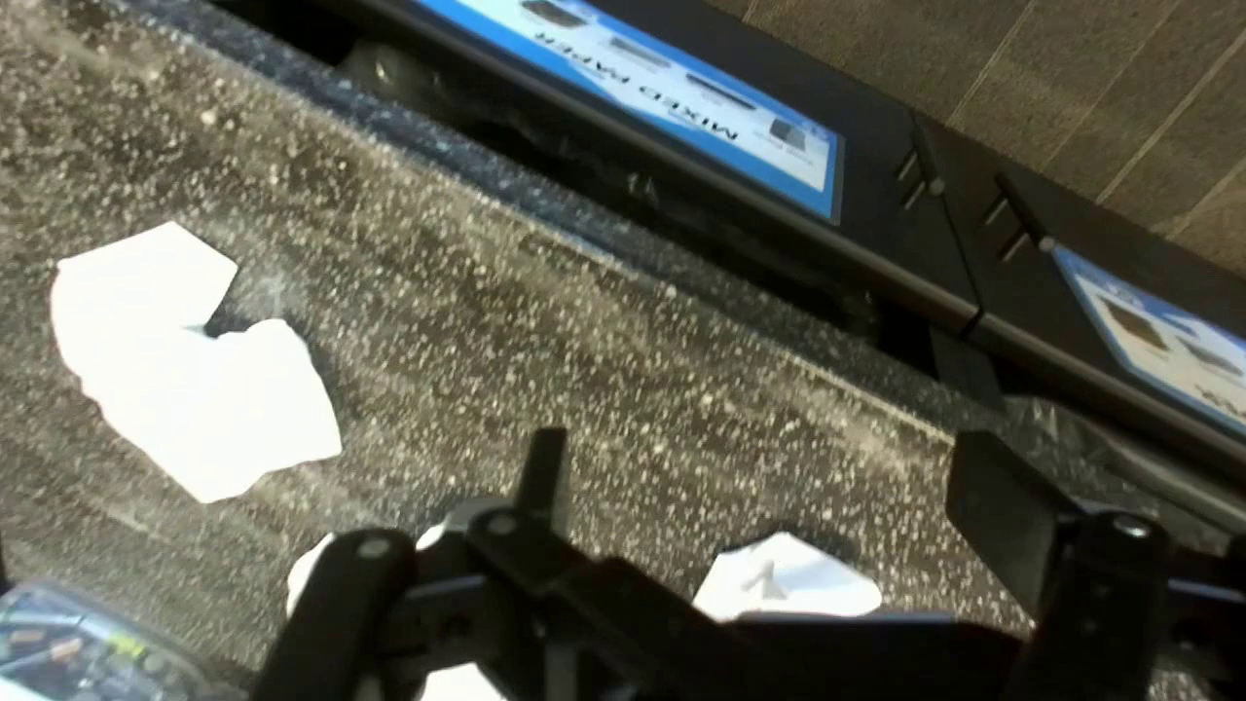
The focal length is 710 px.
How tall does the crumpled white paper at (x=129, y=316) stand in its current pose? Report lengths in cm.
About 2.9 centimetres.

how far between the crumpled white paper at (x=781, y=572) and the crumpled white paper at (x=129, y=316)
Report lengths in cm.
About 28.1 centimetres.

